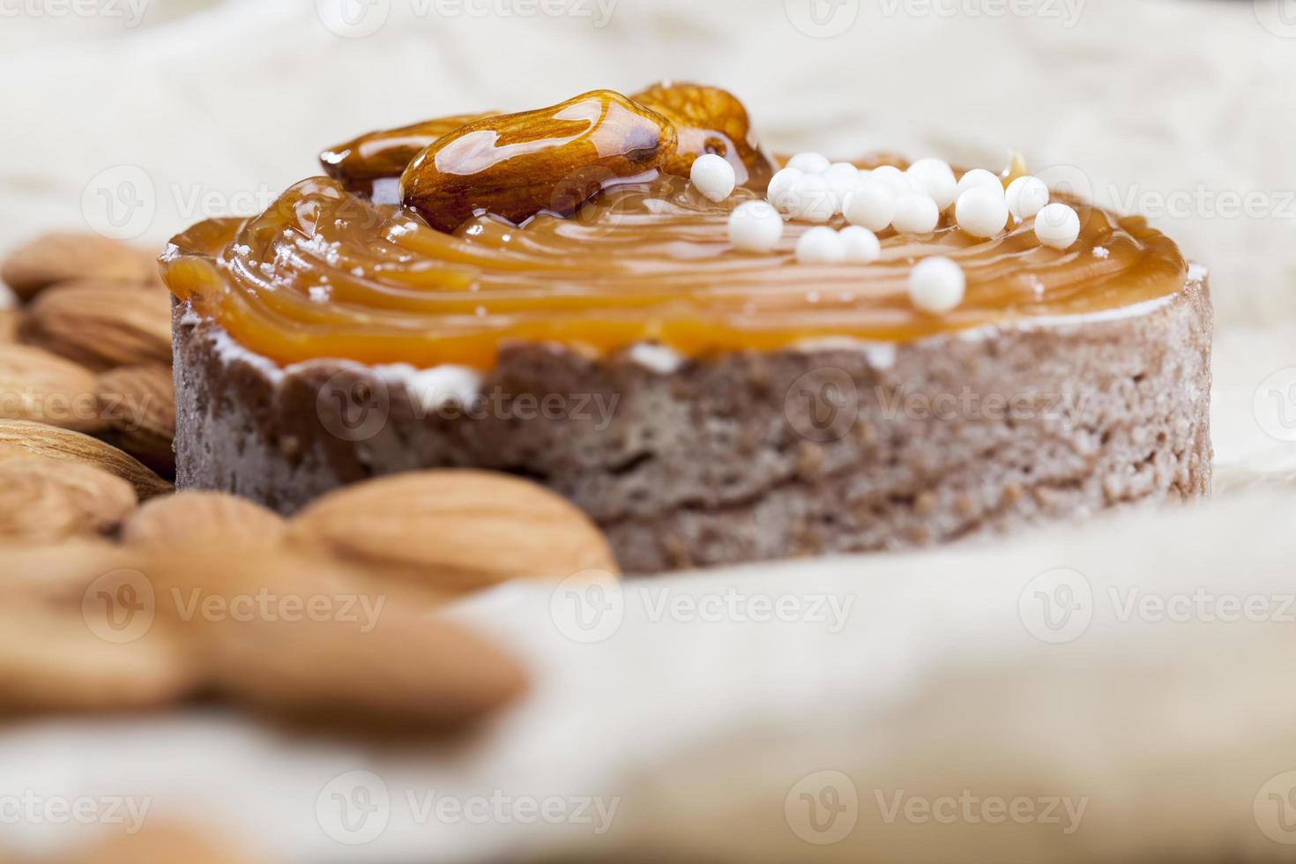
### How much distance lies between the cake at [691, 341] and the whole almond at [457, 530], point to point?
a) 4.3 cm
b) 8.8 cm
c) 1.1 cm
d) 2.1 cm
d

### At what distance from the camera does the almond at [327, 643] appear?
a) 13.1 cm
b) 55.8 cm
c) 27.1 cm
a

### What is the true 3D distance from the almond at [327, 643] to the caramel drizzle swirl at [614, 283]?
a) 4.0 cm
b) 1.8 cm
a

### At what distance from the camera does the cake at [691, 341] appear?
a) 31.8 cm
b) 15.2 cm
c) 3.5 cm
d) 7.3 cm
b

